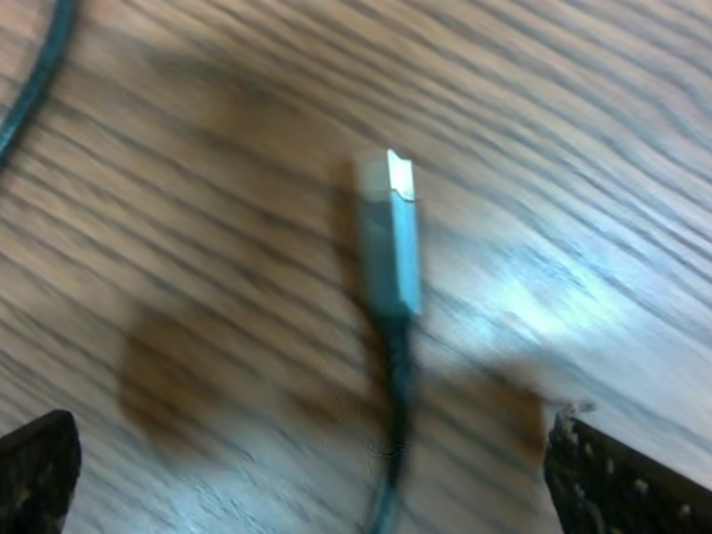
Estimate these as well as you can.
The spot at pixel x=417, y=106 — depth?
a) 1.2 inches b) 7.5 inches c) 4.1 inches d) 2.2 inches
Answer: c
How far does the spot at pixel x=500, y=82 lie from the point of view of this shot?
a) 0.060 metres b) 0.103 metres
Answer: b
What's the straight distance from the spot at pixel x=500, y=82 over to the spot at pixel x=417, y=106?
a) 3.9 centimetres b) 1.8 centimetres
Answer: b
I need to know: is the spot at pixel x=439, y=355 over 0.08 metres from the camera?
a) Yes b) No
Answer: a
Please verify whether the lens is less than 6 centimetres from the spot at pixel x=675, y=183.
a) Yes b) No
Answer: b
